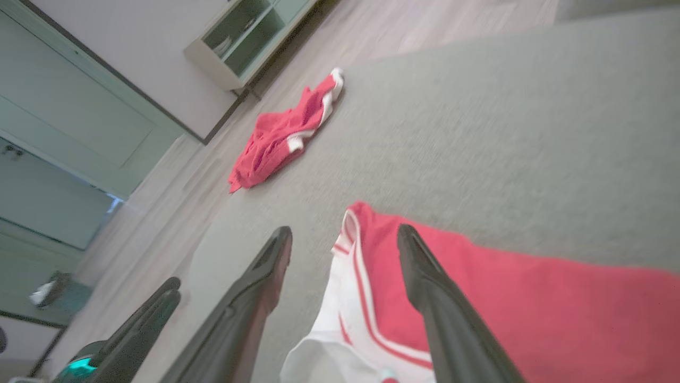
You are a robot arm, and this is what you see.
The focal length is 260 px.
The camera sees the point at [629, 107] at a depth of 173 mm.
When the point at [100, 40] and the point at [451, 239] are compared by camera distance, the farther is the point at [100, 40].
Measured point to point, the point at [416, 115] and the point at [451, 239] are 176 mm apart.
